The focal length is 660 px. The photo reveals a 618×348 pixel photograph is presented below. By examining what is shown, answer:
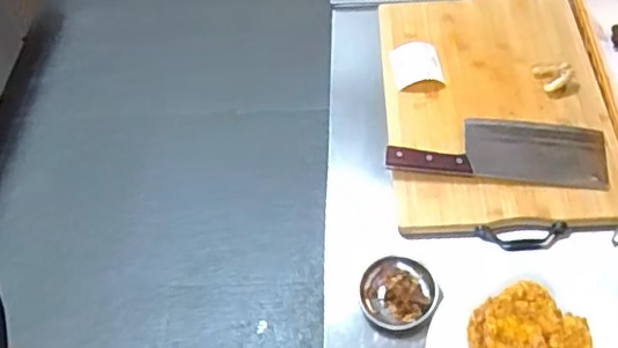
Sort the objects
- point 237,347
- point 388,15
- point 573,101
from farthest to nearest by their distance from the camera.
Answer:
point 237,347
point 388,15
point 573,101

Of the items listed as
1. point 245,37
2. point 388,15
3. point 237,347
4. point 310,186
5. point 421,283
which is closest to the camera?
point 421,283

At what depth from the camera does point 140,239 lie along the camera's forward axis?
1.840 m

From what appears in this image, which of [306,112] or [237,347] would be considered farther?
[306,112]

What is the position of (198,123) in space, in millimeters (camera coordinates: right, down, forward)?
(-345, -160, 2072)

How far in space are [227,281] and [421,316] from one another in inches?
41.69

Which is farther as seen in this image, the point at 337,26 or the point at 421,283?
the point at 337,26

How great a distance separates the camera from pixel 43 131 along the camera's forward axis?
80.98 inches

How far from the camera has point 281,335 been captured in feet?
5.442

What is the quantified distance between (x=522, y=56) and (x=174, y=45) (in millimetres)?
1500

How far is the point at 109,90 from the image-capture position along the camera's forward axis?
2.208 meters

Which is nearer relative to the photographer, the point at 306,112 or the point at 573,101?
the point at 573,101

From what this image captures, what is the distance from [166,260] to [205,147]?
40.0 cm

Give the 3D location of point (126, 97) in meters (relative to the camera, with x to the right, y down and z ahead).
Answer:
(-0.598, -0.252, 2.184)

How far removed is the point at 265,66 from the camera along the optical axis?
215.1 centimetres

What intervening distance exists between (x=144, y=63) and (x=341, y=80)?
4.543 feet

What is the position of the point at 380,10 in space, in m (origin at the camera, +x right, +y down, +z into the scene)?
(0.114, -0.263, 1.043)

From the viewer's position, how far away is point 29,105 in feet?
6.872

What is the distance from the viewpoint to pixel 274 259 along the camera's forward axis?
1.773 metres

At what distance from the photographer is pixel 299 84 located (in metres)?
2.085

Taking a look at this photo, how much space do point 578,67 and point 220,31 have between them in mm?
1539

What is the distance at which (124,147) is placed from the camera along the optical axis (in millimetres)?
2052

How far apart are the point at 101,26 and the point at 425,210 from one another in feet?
5.617
